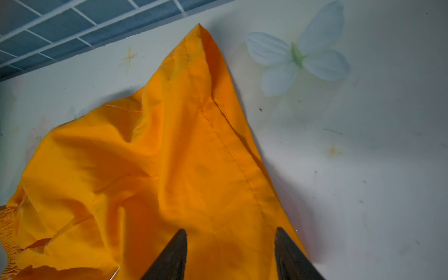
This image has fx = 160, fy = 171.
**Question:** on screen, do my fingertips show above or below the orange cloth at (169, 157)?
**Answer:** below

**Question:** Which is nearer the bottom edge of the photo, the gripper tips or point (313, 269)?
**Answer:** point (313, 269)

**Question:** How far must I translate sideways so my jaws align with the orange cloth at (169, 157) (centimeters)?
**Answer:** left by 6.5

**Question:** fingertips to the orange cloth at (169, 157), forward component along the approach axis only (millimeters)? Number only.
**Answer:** 98

